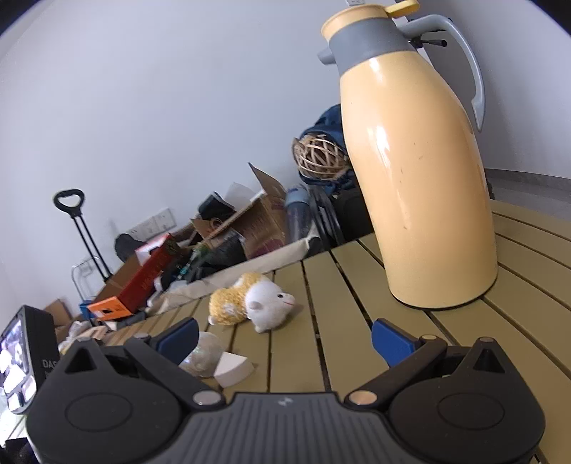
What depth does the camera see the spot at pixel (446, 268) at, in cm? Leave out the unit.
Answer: 22.0
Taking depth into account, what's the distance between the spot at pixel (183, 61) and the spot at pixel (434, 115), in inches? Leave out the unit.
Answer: 46.3
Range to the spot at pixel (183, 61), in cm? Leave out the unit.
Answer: 87.3
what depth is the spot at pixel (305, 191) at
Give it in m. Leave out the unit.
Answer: 0.725
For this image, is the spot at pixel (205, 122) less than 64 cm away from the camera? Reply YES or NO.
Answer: NO
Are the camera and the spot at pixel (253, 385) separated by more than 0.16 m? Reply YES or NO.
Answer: YES
